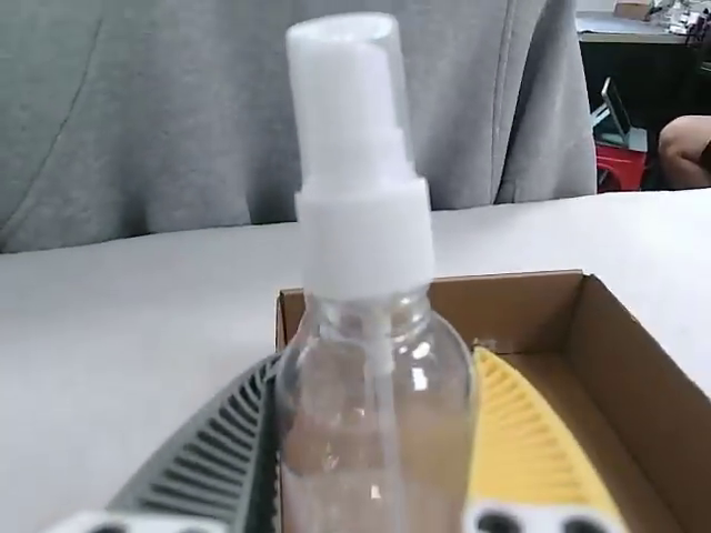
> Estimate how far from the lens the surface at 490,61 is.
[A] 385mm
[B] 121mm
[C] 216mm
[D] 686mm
A
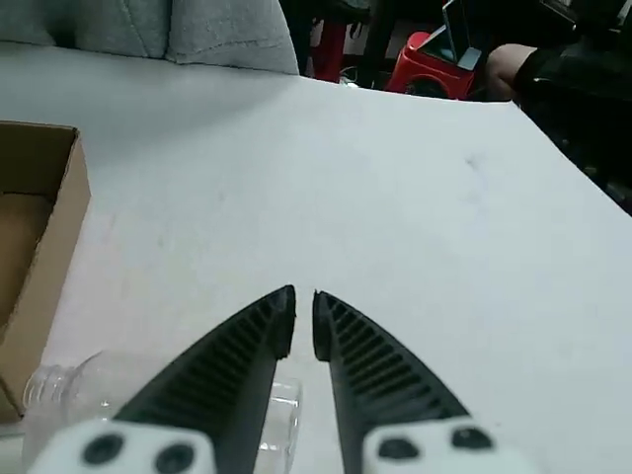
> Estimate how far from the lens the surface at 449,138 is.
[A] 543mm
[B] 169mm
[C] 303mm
A
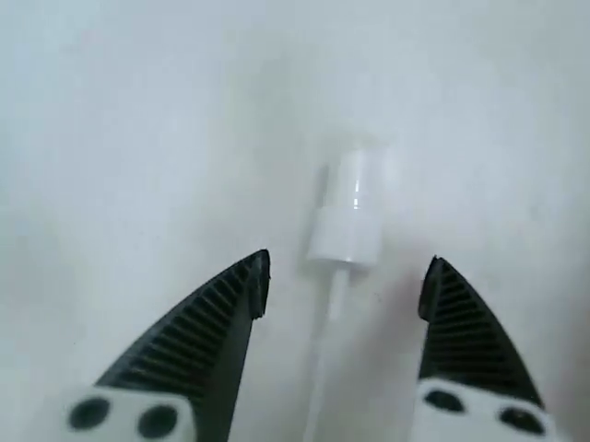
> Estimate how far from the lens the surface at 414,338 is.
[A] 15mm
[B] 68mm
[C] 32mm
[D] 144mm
D
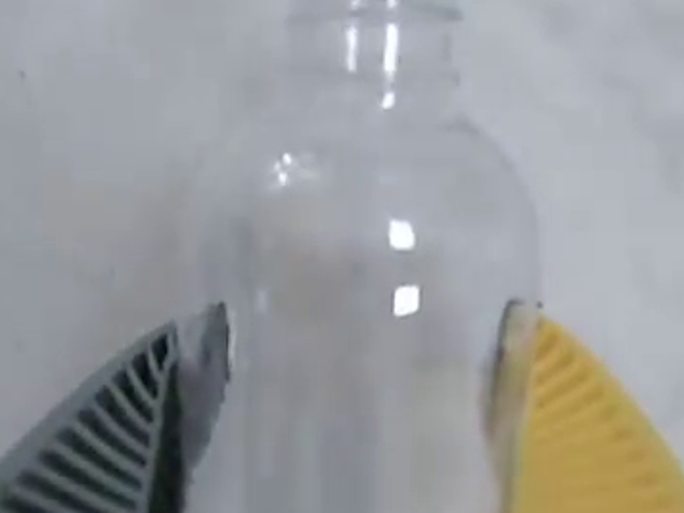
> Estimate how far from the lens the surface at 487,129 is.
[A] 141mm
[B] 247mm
A
